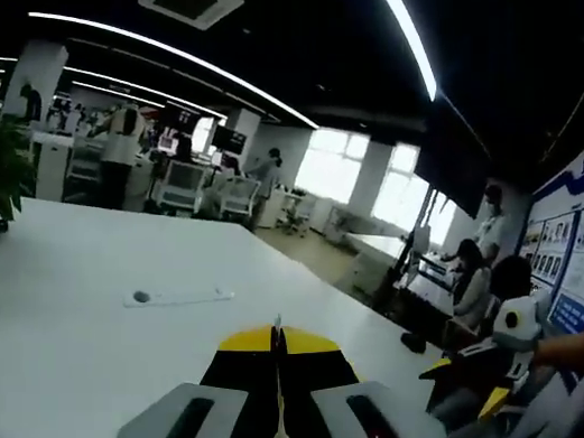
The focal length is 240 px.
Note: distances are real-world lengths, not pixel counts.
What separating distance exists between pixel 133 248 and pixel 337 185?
5141 mm

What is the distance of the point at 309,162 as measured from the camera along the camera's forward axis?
5915 millimetres

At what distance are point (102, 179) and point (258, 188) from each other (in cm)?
210.5

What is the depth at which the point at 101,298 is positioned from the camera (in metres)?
0.357

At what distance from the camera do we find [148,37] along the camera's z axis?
2.333 meters

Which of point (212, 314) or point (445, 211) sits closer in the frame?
point (212, 314)

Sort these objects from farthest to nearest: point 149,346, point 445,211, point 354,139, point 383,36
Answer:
1. point 354,139
2. point 445,211
3. point 383,36
4. point 149,346

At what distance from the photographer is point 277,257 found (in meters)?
1.031

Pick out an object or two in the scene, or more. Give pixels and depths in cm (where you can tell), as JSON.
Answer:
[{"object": "thin white strip", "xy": [179, 297], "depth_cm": 50.1}, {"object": "white table", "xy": [62, 327]}]

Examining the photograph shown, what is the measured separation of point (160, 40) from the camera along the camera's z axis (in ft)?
8.227

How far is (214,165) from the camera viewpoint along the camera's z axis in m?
3.556

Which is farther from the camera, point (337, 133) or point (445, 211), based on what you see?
point (337, 133)

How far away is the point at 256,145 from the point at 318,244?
12.680 feet

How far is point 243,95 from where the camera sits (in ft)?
17.492

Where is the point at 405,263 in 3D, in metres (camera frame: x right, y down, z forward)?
(0.532, 0.210, 1.010)

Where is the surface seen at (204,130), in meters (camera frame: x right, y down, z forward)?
(-2.411, -2.469, 5.960)

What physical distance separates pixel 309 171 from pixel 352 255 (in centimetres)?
238.7

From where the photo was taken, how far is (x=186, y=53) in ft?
9.517
